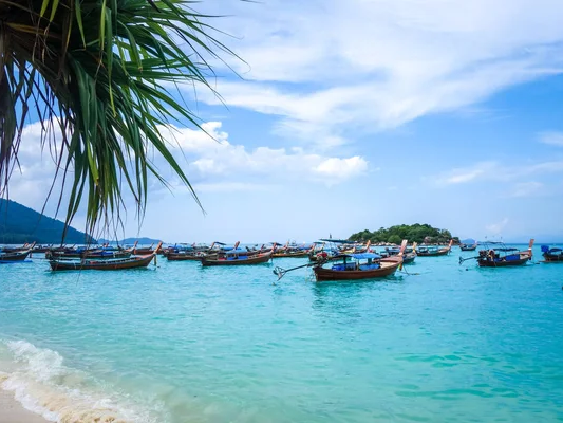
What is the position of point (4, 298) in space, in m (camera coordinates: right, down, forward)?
(-13.29, 4.18, 20.95)

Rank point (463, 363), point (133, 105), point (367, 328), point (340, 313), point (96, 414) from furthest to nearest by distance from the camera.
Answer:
point (340, 313) → point (367, 328) → point (463, 363) → point (96, 414) → point (133, 105)

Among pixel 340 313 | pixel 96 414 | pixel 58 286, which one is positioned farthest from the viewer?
pixel 58 286

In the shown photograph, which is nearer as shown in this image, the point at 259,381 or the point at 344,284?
the point at 259,381

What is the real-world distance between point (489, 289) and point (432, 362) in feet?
61.2

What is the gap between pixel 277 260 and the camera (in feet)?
208

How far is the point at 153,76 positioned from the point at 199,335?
10669 mm

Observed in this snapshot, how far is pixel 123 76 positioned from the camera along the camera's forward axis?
2717 mm

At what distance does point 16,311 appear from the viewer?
16.9 meters

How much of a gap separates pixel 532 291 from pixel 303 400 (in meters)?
22.4

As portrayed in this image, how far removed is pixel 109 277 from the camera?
32615 millimetres

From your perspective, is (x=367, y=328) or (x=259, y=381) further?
(x=367, y=328)

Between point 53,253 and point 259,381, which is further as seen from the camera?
point 53,253

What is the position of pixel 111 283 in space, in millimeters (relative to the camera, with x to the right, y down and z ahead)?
(-10877, 4628, 28025)

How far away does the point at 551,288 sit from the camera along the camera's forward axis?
26.5 m

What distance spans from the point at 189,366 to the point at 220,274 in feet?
90.4

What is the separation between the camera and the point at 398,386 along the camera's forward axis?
835 centimetres

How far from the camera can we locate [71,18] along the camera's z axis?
2.24 m

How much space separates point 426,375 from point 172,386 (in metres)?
5.04

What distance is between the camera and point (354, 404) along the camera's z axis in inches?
290

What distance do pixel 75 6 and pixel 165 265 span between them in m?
45.5

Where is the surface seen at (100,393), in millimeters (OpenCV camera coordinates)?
(-2914, 2938, 7065)

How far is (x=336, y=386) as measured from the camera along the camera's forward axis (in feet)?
26.9
